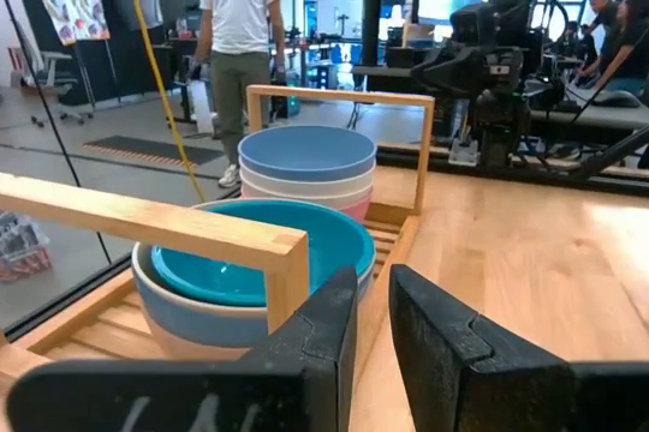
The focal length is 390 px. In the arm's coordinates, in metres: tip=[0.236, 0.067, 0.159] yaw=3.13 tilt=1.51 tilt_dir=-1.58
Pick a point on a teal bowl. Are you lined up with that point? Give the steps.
Teal bowl: pixel (334, 246)
Where the gripper would land if lowered vertically: below the image
Gap right in the image ~ -0.014 m
Gap up in the image ~ 0.181 m
Image right, in the arm's axes = (cos(yaw), sin(yaw)) = (cos(3.13), sin(3.13)) = (-1.000, 0.012)
Image up, in the arm's axes = (-sin(yaw), cos(yaw)) = (-0.012, -1.000)
Move = gap right * image right + gap up * image up = -0.014 * (-1.000, 0.012) + 0.181 * (-0.012, -1.000) = (0.012, -0.181) m
Target = tip + move = (0.236, 0.067) + (0.012, -0.181) = (0.248, -0.114) m
Length of the move = sqrt(0.012**2 + (-0.181)**2) = 0.181 m
Lined up (within 0.02 m)? 0.181 >= 0.02, so no
